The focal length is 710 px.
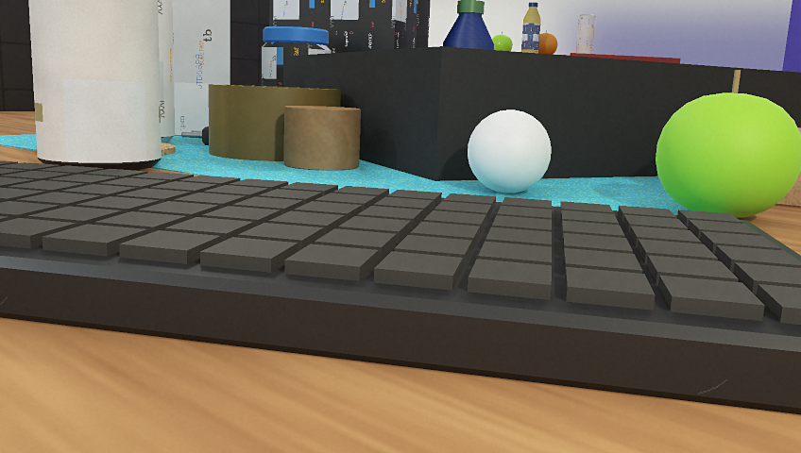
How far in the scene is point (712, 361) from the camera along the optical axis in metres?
0.123

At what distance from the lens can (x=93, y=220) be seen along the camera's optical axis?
18.1cm

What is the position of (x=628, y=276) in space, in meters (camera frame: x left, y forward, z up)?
(-0.047, 0.146, -0.010)

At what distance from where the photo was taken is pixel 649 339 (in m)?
0.125

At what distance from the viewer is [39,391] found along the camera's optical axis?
120 mm

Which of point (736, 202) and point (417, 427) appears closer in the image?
point (417, 427)

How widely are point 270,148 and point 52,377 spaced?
13.92 inches

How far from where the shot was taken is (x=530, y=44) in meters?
2.303

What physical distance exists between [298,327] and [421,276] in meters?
0.026

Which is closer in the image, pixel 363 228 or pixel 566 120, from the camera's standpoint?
pixel 363 228

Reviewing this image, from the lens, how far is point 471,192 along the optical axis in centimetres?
36.7

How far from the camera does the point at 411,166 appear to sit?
433 mm

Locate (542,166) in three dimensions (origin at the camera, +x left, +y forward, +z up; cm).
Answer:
(-7.1, 35.6, 3.0)

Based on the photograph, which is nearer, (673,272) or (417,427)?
(417,427)

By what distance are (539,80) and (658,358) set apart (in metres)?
0.322

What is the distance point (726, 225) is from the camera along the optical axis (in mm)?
210

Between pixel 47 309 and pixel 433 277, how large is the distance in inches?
3.21

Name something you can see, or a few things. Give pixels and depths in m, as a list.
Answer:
- ball [509,151]: 0.347 m
- keyboard [415,283]: 0.142 m
